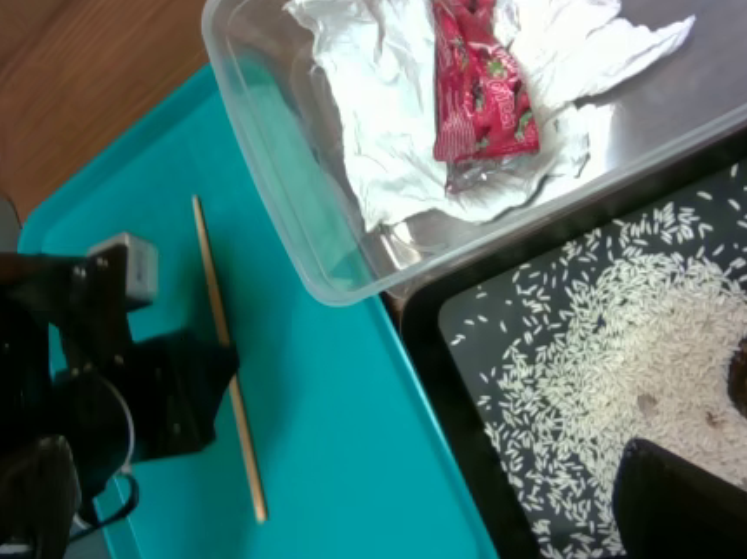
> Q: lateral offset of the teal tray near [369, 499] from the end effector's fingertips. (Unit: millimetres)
right 16 millimetres
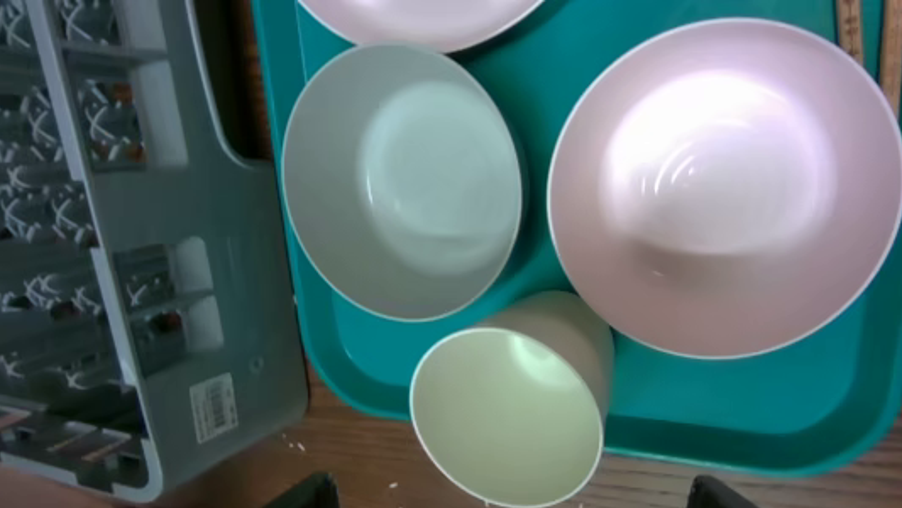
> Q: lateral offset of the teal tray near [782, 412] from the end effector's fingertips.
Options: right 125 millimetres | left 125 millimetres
right 125 millimetres
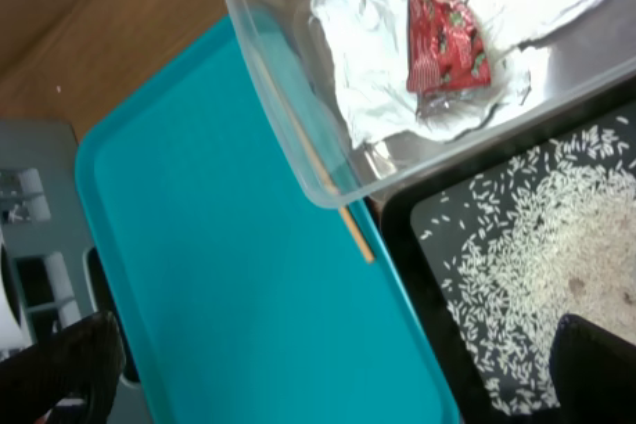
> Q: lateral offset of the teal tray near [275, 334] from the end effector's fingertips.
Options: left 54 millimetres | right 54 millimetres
left 54 millimetres
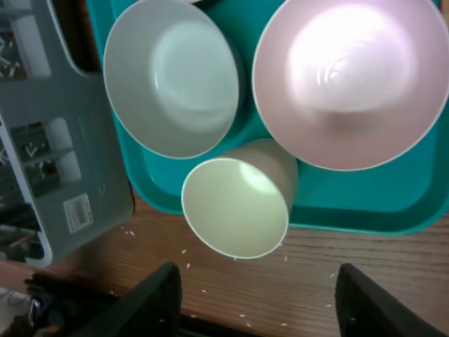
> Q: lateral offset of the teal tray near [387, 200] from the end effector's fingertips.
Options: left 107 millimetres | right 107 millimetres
right 107 millimetres
